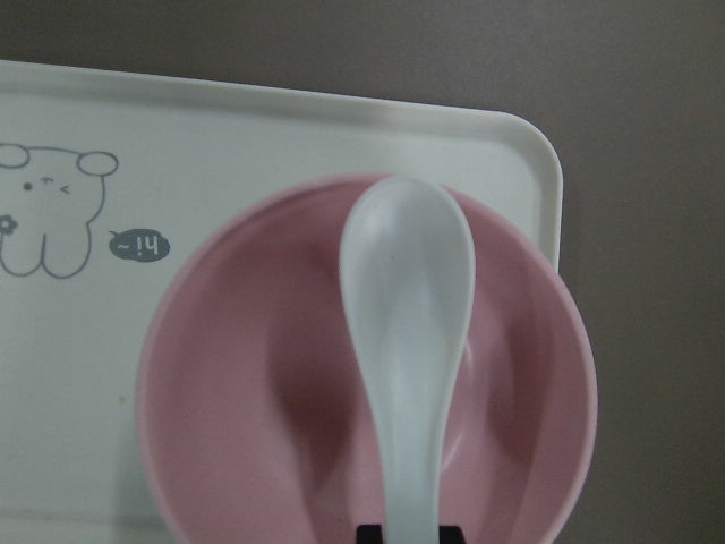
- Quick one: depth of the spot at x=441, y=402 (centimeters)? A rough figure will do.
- about 15 cm
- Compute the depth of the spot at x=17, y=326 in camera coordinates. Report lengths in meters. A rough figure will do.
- about 0.24 m
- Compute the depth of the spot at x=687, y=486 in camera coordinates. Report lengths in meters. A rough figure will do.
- about 0.26 m
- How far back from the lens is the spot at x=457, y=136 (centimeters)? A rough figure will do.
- about 26 cm
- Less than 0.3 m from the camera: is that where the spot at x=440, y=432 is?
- yes
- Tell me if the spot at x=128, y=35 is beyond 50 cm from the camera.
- no
